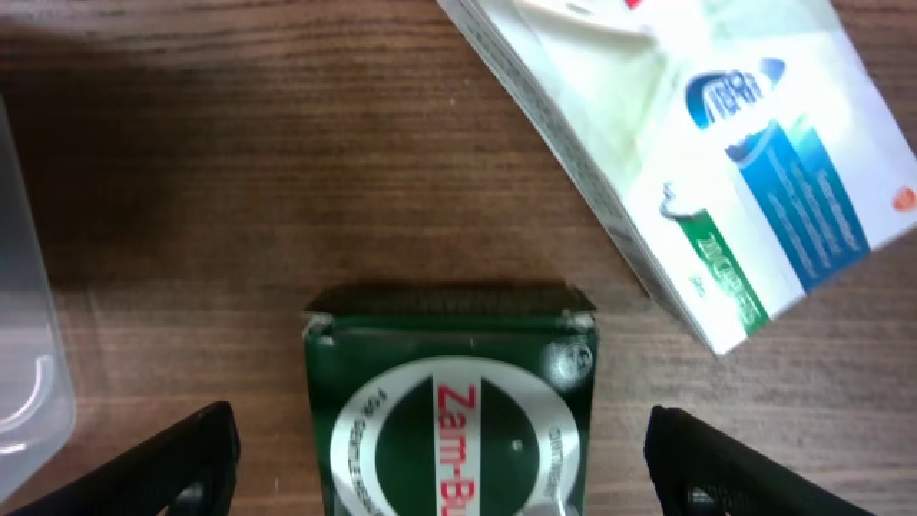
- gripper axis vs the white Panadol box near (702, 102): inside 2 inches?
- No
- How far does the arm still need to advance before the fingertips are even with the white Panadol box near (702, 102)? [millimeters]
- 12 millimeters
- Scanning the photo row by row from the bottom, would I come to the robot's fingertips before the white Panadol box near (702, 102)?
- Yes
